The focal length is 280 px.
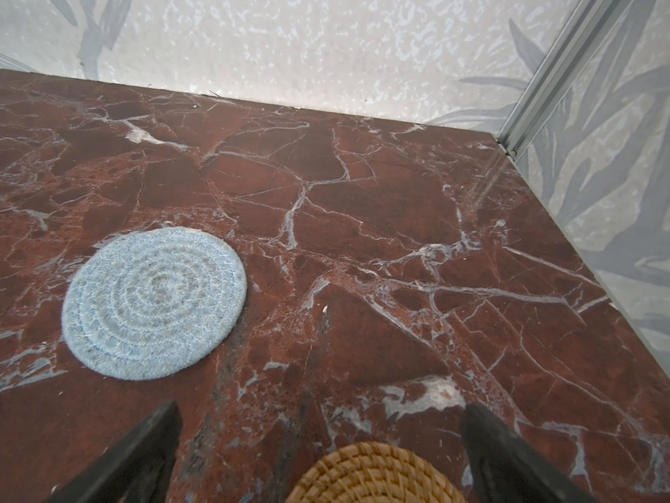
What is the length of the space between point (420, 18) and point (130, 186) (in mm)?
374

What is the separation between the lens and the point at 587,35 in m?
0.357

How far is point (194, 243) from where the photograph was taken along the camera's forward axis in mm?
204

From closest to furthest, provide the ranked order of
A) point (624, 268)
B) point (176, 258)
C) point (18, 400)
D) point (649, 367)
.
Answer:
point (18, 400), point (176, 258), point (649, 367), point (624, 268)

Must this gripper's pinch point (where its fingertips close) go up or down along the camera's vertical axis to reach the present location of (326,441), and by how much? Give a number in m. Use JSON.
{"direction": "down", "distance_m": 0.043}

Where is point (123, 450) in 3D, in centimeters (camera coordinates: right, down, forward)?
(-5.3, 4.7, 6.7)

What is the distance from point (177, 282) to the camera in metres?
0.182

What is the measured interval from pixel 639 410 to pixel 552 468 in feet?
0.663

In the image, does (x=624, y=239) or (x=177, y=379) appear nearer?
(x=177, y=379)

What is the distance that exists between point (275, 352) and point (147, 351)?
7.2cm

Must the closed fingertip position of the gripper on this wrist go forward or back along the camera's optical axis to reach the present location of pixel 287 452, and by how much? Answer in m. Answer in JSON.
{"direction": "forward", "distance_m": 0.050}

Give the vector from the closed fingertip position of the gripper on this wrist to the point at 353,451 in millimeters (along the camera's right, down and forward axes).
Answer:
(16, 44, 51)

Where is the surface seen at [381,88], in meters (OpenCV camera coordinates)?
(0.064, -0.216, 0.408)

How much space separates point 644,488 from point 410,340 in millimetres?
140

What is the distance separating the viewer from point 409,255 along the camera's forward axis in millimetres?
244

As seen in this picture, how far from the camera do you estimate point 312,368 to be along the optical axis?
6.73 inches

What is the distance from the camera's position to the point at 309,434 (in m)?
0.150

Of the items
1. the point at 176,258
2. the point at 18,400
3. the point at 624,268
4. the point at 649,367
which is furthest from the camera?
the point at 624,268

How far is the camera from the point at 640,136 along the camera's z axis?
315 mm

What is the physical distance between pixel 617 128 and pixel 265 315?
42.2cm

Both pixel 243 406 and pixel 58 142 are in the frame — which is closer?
pixel 243 406

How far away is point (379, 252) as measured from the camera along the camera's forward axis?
0.240 metres

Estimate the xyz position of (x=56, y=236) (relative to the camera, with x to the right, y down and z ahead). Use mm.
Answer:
(-203, -10, 192)

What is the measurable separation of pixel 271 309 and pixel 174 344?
0.198 feet

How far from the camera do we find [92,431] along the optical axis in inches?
5.16

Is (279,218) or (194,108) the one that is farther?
(194,108)

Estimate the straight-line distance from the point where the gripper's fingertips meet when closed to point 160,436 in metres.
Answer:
0.046
